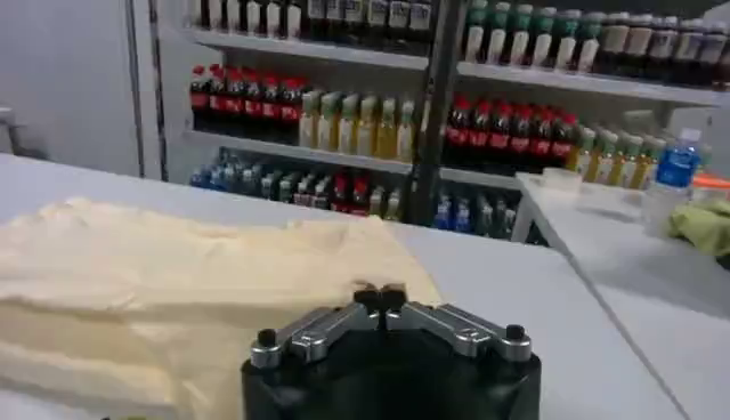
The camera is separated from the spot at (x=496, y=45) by 1.24 m.
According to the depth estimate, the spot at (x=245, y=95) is 1.37 m from the camera.
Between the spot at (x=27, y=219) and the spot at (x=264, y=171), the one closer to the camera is the spot at (x=27, y=219).
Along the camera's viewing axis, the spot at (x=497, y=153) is 1.33 m out.
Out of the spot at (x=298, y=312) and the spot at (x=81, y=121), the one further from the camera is the spot at (x=81, y=121).
